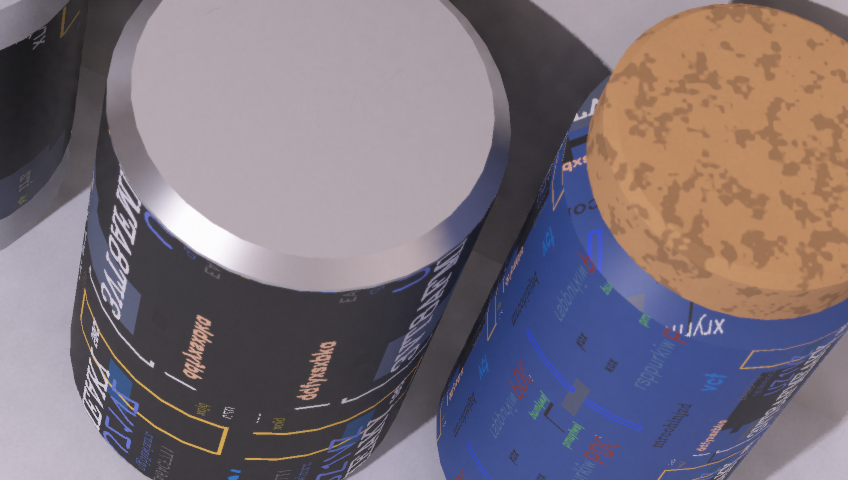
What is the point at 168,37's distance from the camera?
0.416m

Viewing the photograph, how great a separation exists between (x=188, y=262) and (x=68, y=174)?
0.413 ft

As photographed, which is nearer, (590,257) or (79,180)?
(590,257)

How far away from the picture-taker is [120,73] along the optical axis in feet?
1.353

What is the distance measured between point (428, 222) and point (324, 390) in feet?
0.165

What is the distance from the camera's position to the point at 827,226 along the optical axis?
39.0 cm

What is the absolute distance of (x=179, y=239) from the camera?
1.320 ft

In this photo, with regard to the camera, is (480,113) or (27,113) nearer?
(480,113)

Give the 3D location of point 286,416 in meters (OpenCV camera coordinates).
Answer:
(-0.027, 0.034, 0.449)

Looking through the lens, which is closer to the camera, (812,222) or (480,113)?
(812,222)

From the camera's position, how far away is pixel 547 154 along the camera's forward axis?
0.493m

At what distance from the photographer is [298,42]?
42.1cm

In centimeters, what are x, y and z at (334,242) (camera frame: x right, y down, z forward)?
(-1.6, 0.0, 40.3)

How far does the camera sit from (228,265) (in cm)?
40.1

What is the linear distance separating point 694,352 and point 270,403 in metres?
0.088

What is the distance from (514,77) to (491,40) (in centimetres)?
1.1

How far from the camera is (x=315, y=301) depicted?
15.99 inches
